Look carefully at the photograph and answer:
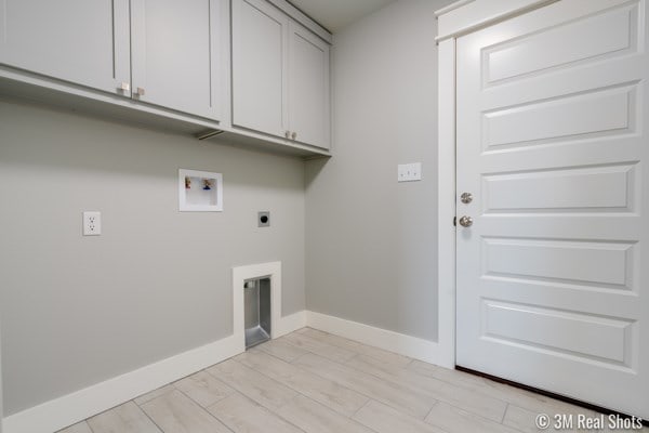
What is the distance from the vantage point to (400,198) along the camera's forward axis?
205cm

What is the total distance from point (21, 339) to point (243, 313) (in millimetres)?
1136

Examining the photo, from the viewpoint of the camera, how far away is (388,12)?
6.77ft

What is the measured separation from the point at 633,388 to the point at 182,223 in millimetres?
2477

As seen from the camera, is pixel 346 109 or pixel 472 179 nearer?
pixel 472 179

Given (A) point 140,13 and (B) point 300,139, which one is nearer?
(A) point 140,13

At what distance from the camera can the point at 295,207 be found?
8.38 ft

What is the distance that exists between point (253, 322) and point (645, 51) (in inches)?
109

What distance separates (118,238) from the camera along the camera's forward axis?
5.02 ft

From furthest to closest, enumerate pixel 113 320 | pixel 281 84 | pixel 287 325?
pixel 287 325 → pixel 281 84 → pixel 113 320

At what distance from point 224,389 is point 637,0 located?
9.25ft

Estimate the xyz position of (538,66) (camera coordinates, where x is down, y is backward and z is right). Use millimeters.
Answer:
(-801, -1550, 1142)

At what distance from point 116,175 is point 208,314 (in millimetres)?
995

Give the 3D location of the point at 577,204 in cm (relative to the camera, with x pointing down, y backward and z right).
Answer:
(-6, -146, 127)

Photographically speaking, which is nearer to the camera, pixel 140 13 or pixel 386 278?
pixel 140 13

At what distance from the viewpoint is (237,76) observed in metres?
1.74

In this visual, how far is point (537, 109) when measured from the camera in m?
1.55

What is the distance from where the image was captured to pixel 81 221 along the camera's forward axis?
1.42m

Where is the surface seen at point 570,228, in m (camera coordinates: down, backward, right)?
(0.06, -1.47, 1.25)

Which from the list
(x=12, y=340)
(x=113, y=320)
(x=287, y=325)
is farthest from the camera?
(x=287, y=325)

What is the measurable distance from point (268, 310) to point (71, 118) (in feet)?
5.62

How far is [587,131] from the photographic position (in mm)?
1430

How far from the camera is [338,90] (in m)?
2.38
